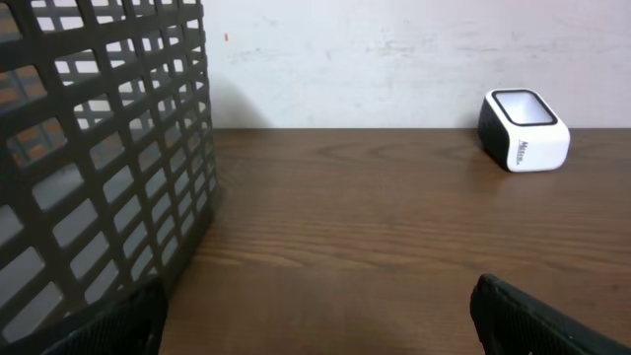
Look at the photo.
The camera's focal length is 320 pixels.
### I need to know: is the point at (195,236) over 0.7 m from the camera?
nope

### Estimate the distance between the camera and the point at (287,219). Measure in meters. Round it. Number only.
0.38

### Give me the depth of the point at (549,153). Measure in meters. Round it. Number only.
0.43

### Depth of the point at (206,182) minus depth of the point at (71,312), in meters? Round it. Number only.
0.17

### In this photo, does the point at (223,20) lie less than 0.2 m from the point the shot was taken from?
nope

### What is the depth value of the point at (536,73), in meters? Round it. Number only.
0.53

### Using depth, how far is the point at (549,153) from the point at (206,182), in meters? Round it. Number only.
0.44

